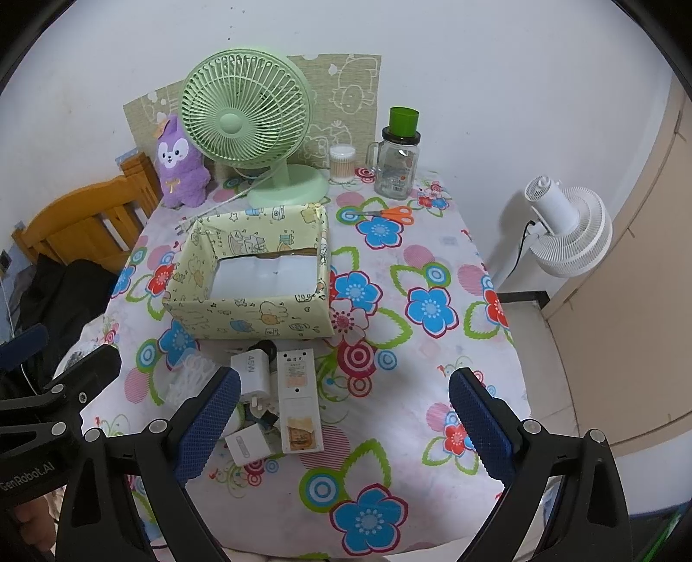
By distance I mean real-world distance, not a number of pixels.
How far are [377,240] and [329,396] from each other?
267 mm

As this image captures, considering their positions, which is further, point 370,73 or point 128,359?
point 370,73

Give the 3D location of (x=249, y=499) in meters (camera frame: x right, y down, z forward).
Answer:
(-0.108, 0.233, 0.225)

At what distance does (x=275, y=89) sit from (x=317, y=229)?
0.208m

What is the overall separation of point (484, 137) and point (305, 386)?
67.2 cm

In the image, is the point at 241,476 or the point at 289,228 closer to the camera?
the point at 241,476

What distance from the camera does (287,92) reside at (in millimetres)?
266

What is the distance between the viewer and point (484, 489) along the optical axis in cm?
22.5

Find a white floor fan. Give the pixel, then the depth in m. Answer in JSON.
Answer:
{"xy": [567, 229], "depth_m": 0.493}

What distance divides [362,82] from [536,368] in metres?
1.340

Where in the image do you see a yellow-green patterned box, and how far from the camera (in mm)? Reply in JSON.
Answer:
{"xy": [254, 315], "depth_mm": 274}

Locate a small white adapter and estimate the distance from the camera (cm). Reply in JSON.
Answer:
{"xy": [246, 445], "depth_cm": 24.2}

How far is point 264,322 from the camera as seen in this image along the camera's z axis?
11.38 inches

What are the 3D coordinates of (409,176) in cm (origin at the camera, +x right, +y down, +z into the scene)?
(12.5, -22.7, 46.0)

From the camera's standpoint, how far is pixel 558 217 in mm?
485

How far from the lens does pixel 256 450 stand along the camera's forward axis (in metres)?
0.240

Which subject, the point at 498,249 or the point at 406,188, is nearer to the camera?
the point at 406,188

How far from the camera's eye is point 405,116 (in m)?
0.365

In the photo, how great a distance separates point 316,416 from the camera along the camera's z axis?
0.259 meters

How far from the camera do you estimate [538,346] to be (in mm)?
1075
